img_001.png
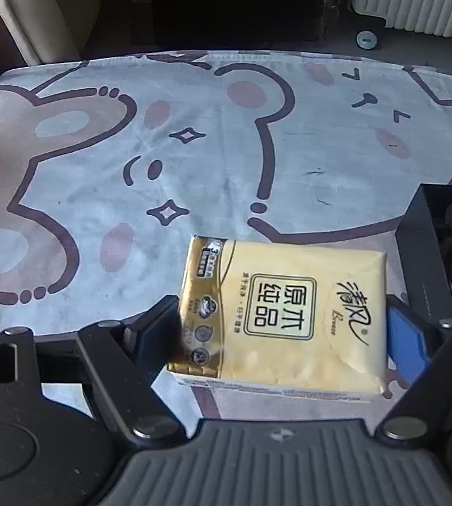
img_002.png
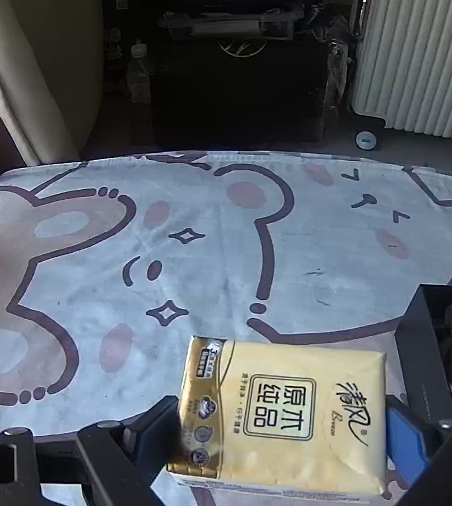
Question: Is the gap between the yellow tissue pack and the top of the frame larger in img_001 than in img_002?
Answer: no

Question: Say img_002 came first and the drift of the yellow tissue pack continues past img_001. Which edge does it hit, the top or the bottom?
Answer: the top

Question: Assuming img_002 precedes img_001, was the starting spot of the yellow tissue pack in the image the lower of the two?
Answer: yes

